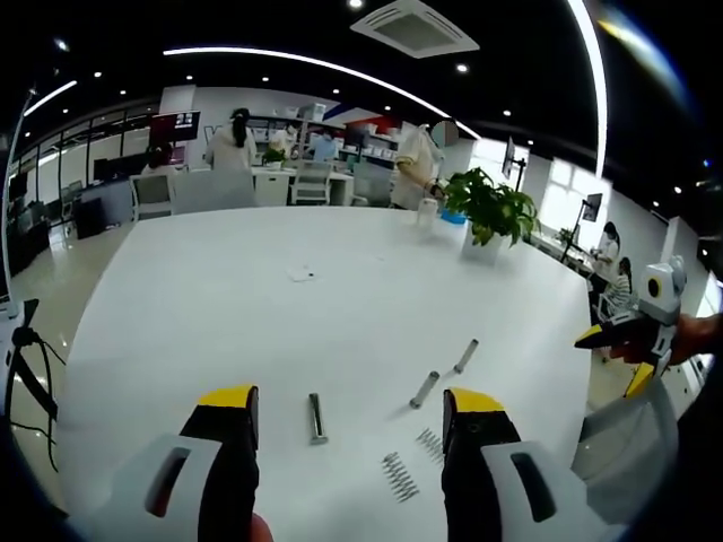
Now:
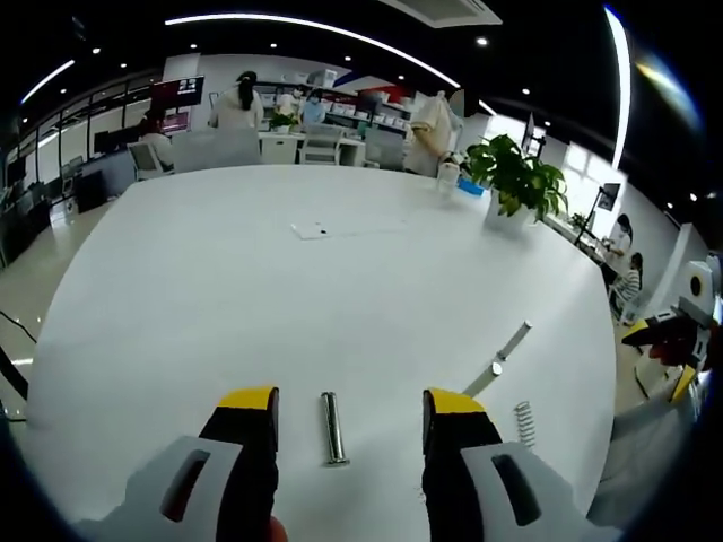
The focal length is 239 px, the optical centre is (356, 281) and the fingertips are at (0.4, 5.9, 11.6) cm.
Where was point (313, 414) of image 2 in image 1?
[302, 412]
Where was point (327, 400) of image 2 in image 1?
[313, 401]
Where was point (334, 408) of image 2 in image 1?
[319, 406]
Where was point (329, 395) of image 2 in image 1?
[314, 396]
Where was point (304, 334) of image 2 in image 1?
[296, 357]
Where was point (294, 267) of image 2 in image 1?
[289, 304]
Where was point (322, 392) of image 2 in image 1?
[309, 394]
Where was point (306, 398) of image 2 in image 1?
[296, 402]
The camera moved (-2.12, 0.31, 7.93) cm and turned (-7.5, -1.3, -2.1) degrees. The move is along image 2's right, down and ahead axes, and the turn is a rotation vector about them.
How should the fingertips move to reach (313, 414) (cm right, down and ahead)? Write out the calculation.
In image 1: (302, 412)
Lens distortion: significant, but it mostly cancels in the depth
Corrected for the turn = (302, 412) rotated by (7.5, 1.3, 2.1) degrees = (307, 372)
Disparity in y = 372 − 414 = -42 px
Pixels from centre = 372 − 281 = 91 px
Depth = (focal length × move down − pixels from centre × move ahead) ÷ disparity = (239 × 0.31 − 91 × 7.93) ÷ (-42) = (74.09 − 721.63) ÷ (-42) = -647.54 ÷ (-42) = 15.4 cm
Right of the camera ≈ -3.1 cm
Down from the camera ≈ 9.7 cm
From the fingertips = (right, down, depth) − fingertips = (-3.1, 9.7, 15.4) − (0.4, 5.9, 11.6) = (-3.5, 3.8, 3.8) cm
Would closing now pinch that exact spot? no
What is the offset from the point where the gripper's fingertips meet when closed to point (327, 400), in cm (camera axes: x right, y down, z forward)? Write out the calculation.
In image 1: (313, 401)
Lens distortion: too large to triangulate
Estimated depth ≈ 16.6 cm
Right of the camera ≈ -2.2 cm
Down from the camera ≈ 9.0 cm
From the fingertips = (right, down, depth) − fingertips = (-2.2, 9.0, 16.6) − (0.4, 5.9, 11.6) = (-2.6, 3.1, 5.0) cm
Would closing now pinch that exact spot? no
